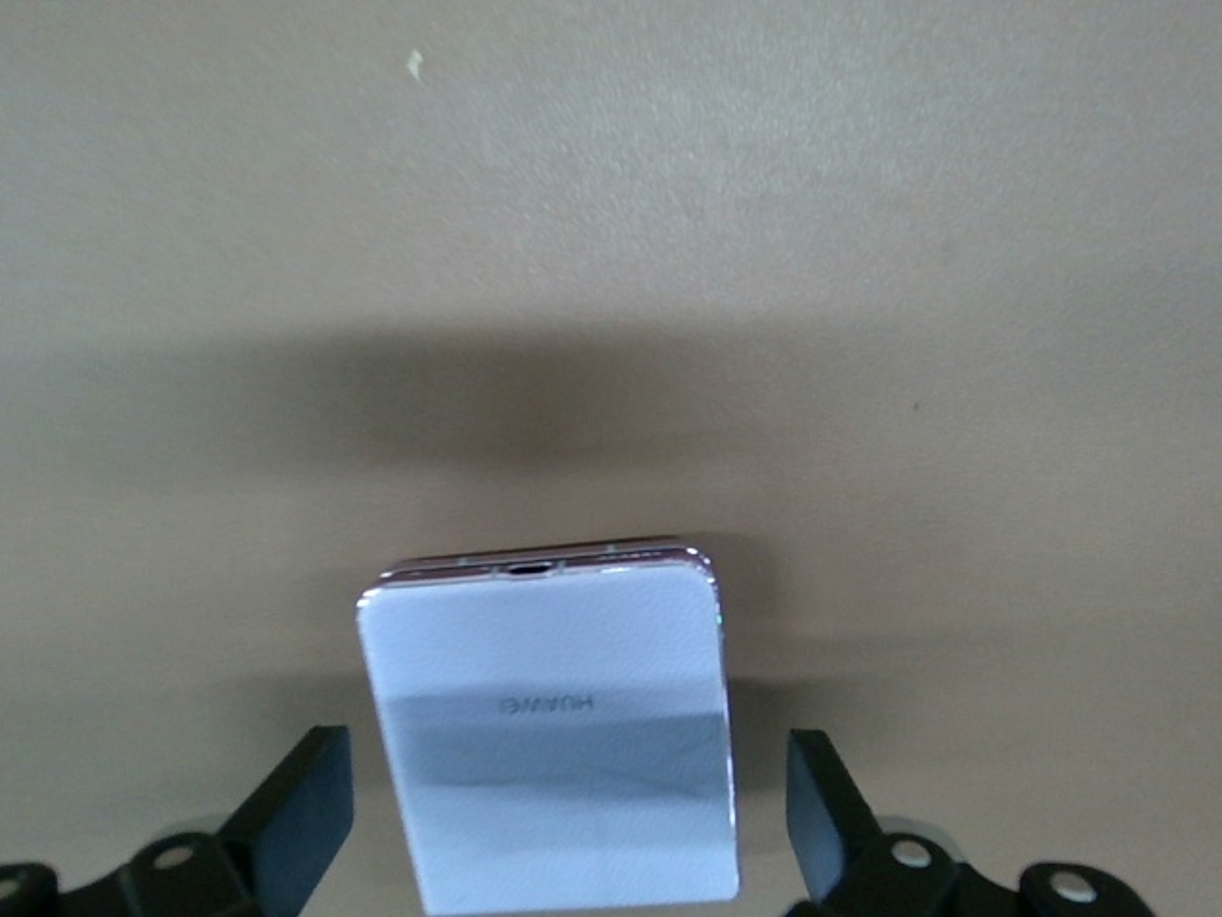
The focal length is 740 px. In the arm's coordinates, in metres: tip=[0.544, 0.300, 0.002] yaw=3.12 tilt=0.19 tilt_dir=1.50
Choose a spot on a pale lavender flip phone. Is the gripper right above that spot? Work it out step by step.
Pale lavender flip phone: at (554, 725)
Going straight down, the gripper lands at: (570, 746)
Error right in the picture ≈ -0.003 m
Error up in the picture ≈ 0.011 m
Picture right, in the arm's axes = (cos(yaw), sin(yaw)) = (cos(3.12), sin(3.12)) = (-1.000, 0.022)
Picture up, in the arm's axes = (-sin(yaw), cos(yaw)) = (-0.022, -1.000)
Move = error right × picture right + error up × picture up = -0.003 × (-1.000, 0.022) + 0.011 × (-0.022, -1.000) = (0.003, -0.011) m
Target = tip + move = (0.544, 0.300) + (0.003, -0.011) = (0.547, 0.289) m
Distance to move = √(0.003² + (-0.011)²) = 0.011 m
Lined up (within 0.02 m)? 0.011 < 0.02, so yes
